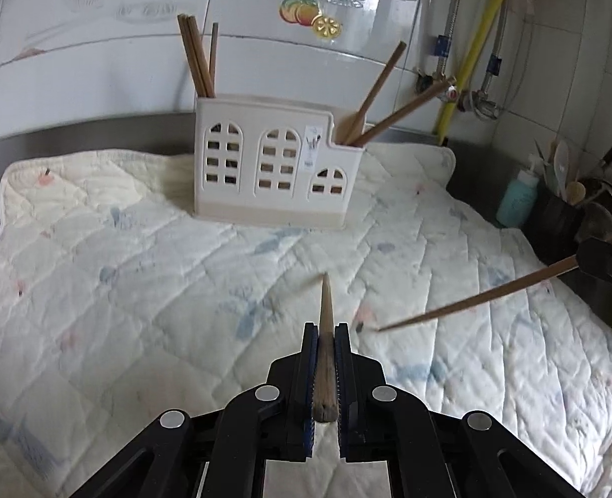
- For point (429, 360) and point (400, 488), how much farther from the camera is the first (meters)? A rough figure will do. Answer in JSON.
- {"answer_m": 0.18}
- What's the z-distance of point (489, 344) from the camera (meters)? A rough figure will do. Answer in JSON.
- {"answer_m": 0.25}
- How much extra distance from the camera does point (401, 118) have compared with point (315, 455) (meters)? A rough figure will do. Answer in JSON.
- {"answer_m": 0.14}
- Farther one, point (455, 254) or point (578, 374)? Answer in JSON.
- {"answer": "point (455, 254)"}
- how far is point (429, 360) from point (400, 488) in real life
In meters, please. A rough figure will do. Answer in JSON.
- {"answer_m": 0.20}
